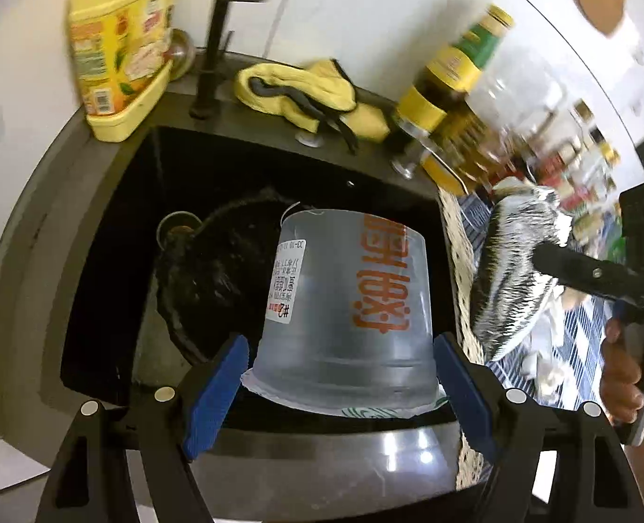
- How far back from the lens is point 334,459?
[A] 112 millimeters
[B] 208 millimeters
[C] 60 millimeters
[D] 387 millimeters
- B
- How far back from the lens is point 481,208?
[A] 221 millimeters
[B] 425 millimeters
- B
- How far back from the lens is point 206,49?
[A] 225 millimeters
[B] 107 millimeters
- A
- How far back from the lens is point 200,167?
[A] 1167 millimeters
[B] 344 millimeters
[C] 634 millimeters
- B
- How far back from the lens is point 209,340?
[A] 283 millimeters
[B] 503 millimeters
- A
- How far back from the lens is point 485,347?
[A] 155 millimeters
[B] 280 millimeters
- A
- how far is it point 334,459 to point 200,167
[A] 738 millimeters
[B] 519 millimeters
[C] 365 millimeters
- C
